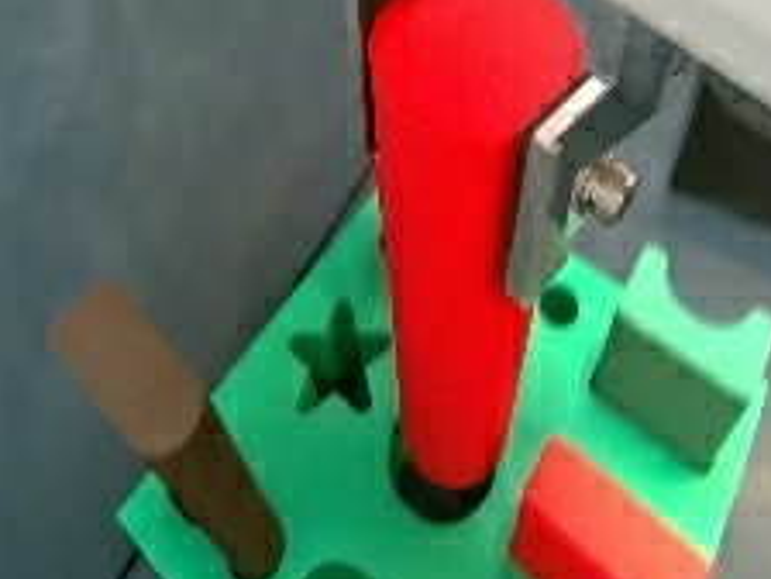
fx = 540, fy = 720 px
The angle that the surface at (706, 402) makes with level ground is 88°.
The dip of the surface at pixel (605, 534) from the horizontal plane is 1°.
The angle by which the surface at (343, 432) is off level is 1°.
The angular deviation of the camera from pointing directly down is 38°.
